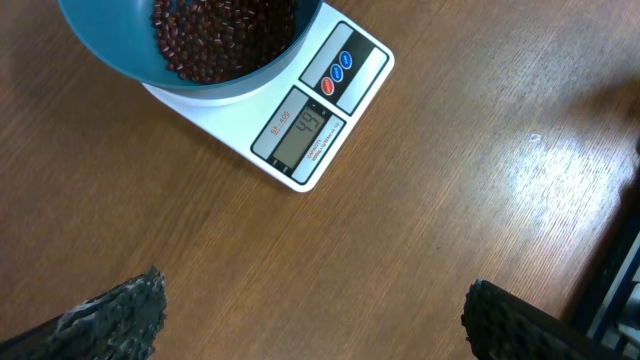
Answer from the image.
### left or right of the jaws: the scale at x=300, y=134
left

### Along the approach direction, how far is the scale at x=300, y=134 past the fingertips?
0.196 meters

